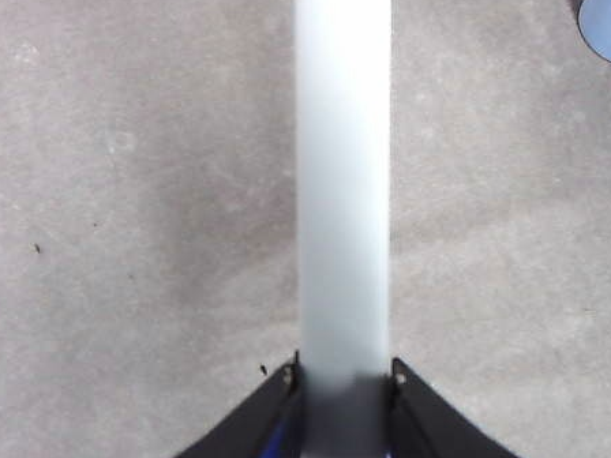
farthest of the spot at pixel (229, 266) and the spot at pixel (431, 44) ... the spot at pixel (431, 44)
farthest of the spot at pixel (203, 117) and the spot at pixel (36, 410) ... the spot at pixel (203, 117)
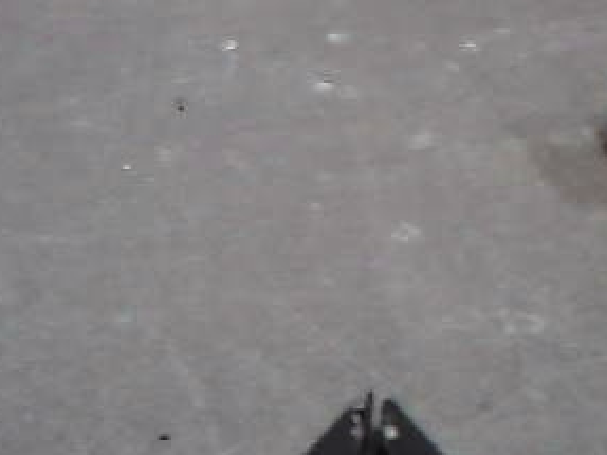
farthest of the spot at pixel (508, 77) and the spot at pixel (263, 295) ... the spot at pixel (508, 77)
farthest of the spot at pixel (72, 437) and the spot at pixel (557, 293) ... the spot at pixel (557, 293)
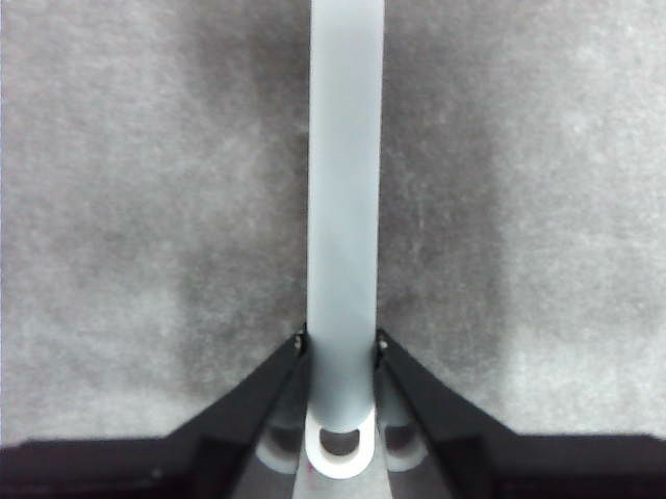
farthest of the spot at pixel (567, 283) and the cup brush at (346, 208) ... the spot at pixel (567, 283)
